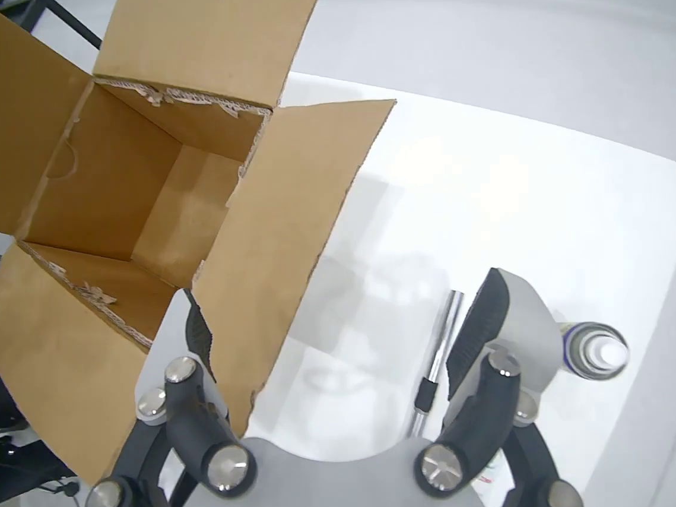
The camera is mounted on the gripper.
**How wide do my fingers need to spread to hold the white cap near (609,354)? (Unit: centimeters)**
Approx. 2.7 centimeters

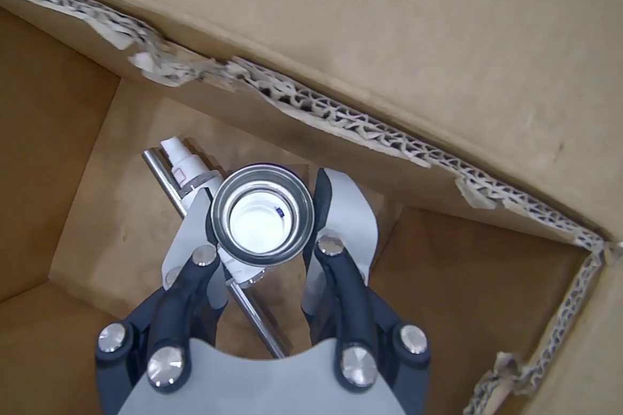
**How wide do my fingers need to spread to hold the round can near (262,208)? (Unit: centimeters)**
Approx. 4.0 centimeters

